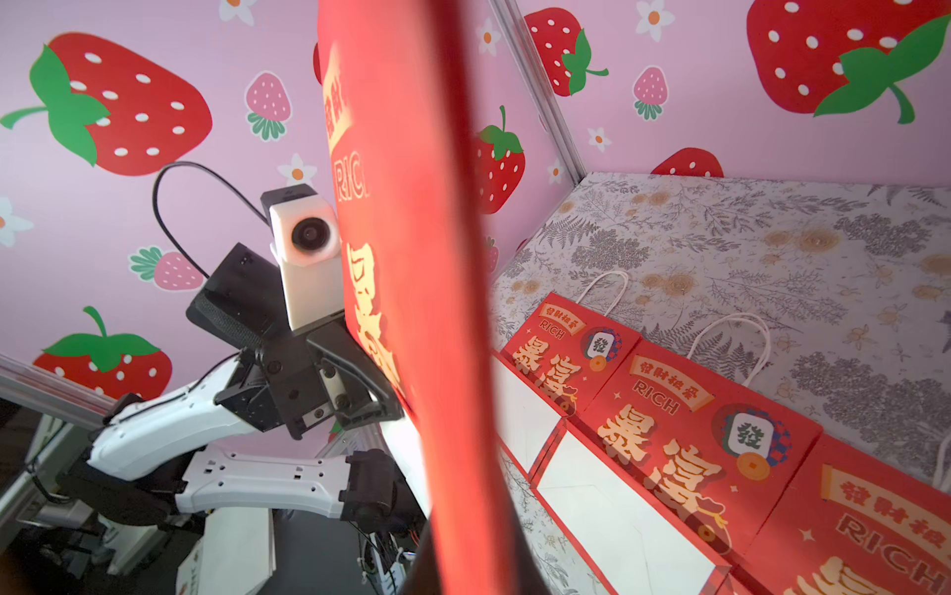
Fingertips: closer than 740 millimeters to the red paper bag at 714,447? yes
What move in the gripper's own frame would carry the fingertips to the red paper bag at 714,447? right 281 millimeters, down 234 millimeters and forward 209 millimeters
